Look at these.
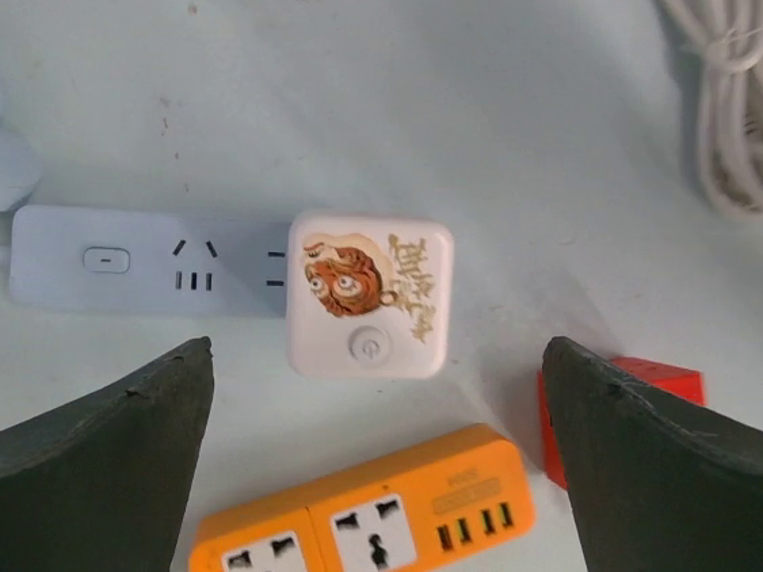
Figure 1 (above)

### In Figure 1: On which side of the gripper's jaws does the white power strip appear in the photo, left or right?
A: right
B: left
B

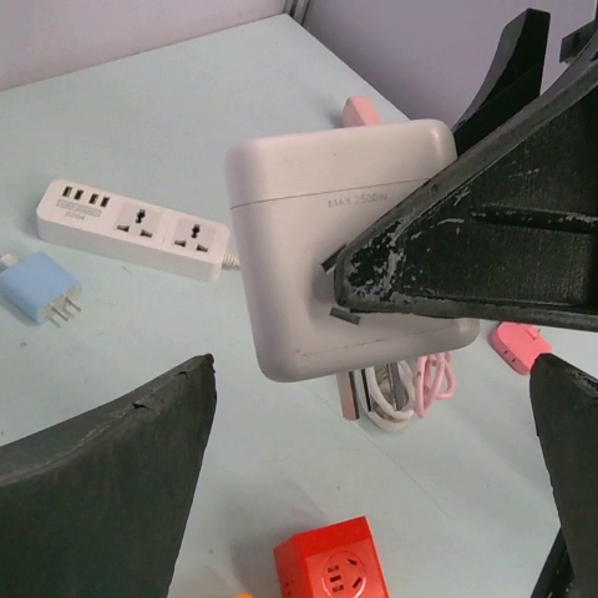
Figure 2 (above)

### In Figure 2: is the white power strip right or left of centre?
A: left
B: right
A

